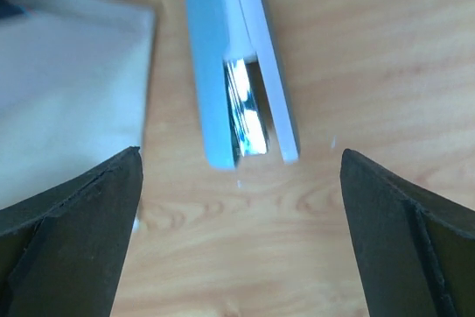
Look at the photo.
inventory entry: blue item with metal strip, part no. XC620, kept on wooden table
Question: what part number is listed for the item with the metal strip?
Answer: the part number listed is XC620.

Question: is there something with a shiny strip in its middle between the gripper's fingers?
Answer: yes, there's an object with a shiny strip in its middle between the fingers.

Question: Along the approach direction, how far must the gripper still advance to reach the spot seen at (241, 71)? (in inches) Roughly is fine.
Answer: 2 in.

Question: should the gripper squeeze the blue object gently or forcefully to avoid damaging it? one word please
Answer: gently

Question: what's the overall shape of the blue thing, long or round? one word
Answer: long

